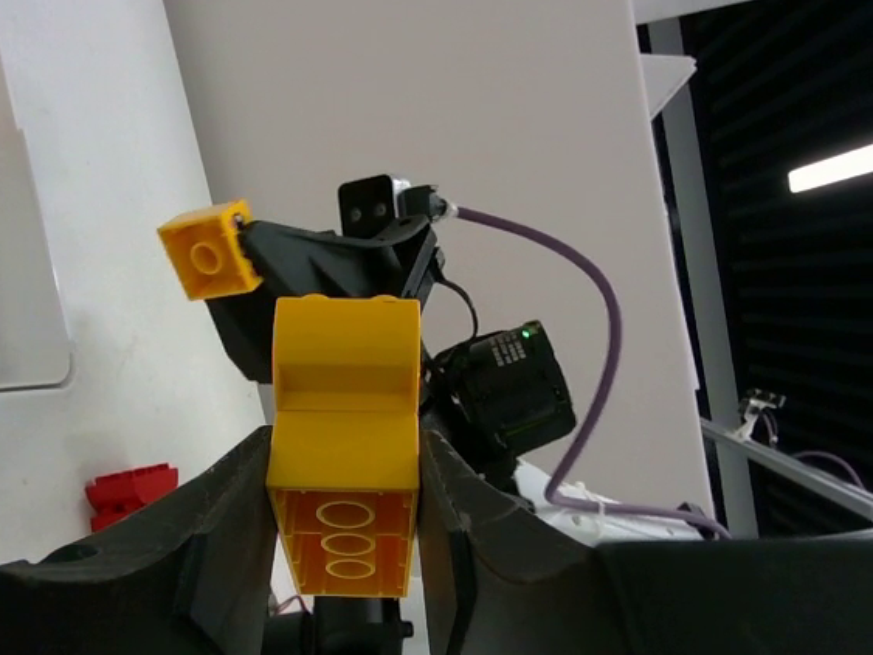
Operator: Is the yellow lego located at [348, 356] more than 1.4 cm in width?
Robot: Yep
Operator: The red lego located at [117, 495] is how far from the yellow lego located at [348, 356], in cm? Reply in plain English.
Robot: Straight line: 28.7 cm.
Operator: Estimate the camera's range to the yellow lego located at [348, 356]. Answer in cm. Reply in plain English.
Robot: Around 13.2 cm.
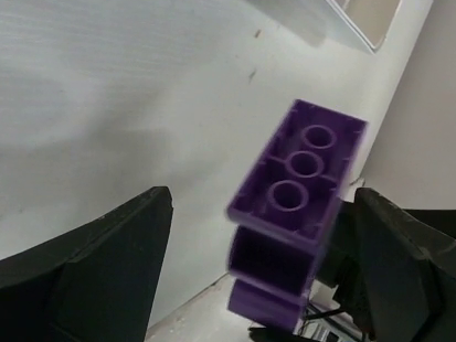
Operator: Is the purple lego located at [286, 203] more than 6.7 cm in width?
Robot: Nope
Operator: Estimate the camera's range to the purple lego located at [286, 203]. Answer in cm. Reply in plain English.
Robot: Around 15.5 cm.
